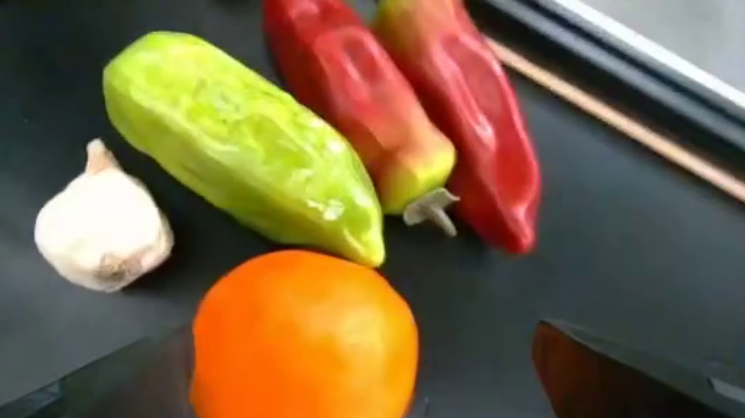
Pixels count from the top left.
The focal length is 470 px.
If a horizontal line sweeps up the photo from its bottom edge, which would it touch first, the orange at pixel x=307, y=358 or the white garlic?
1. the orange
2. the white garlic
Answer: 1. the orange
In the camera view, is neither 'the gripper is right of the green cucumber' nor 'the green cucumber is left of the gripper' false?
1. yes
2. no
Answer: 1. yes
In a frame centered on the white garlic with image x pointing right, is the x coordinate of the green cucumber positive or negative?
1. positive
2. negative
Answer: 1. positive
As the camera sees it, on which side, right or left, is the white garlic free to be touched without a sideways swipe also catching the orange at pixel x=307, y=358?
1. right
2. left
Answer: 2. left
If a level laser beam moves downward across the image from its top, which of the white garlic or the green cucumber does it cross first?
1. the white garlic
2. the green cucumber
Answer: 2. the green cucumber
